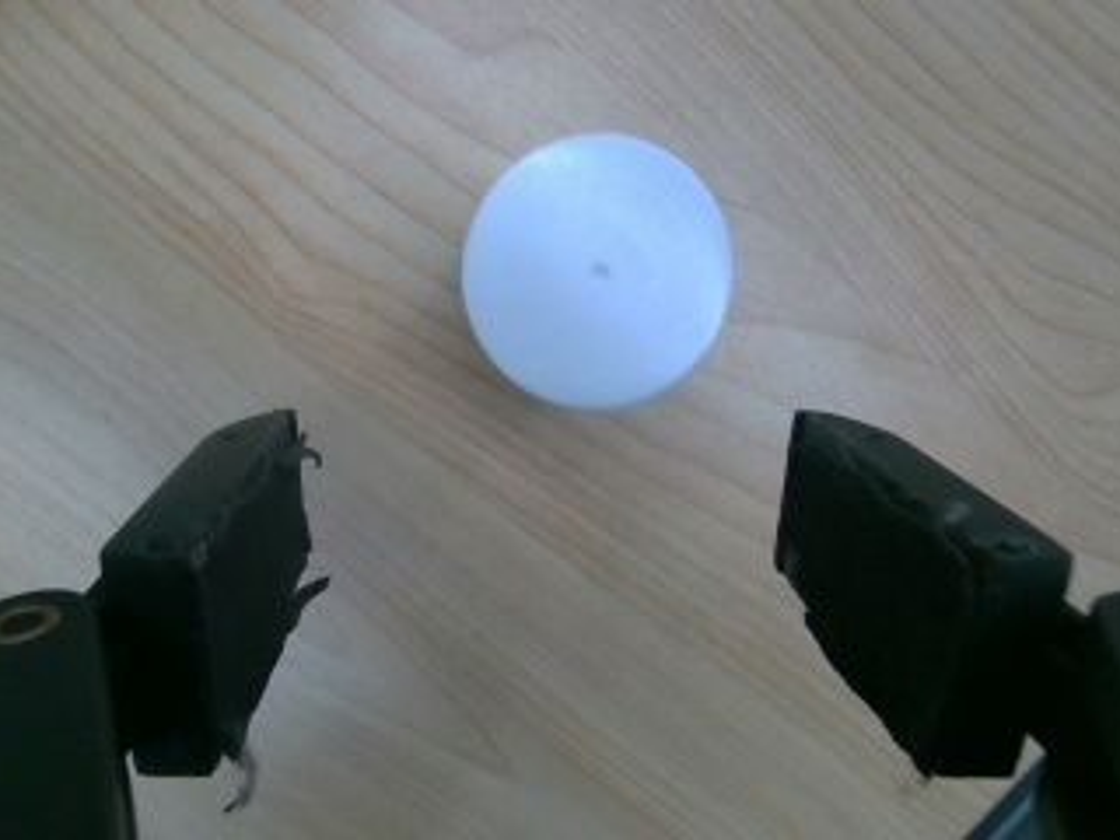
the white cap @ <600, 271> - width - 1.5 inches.
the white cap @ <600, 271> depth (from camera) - 4.3 inches.
